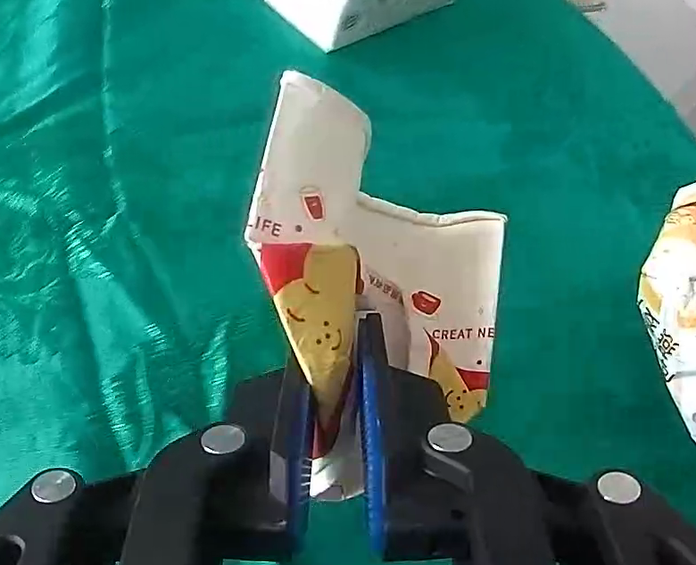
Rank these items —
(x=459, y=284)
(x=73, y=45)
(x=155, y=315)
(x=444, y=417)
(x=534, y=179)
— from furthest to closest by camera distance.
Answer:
(x=534, y=179)
(x=73, y=45)
(x=155, y=315)
(x=459, y=284)
(x=444, y=417)

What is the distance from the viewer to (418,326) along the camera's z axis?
12.1cm

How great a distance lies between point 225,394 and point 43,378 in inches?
2.08

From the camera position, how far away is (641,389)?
0.196m

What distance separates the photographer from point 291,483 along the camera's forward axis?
7.7 centimetres

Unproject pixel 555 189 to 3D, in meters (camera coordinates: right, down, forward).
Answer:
(0.096, -0.041, 0.237)

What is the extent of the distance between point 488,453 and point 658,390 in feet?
0.533

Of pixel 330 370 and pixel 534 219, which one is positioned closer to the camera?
pixel 330 370

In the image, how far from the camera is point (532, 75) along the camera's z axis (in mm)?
279

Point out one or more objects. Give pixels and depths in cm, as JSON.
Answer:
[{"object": "paper bag", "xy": [385, 251], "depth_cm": 12.5}]

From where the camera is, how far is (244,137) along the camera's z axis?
199 millimetres

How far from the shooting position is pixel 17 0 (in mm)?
199

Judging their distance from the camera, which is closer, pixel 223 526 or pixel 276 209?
pixel 223 526

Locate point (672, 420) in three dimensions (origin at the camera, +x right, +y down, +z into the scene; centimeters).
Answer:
(13.3, 6.1, 19.3)

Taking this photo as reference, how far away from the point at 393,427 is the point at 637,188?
0.238 meters

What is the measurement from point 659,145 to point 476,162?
0.151 metres

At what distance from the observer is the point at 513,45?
29.0 centimetres

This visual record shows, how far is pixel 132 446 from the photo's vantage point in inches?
5.34
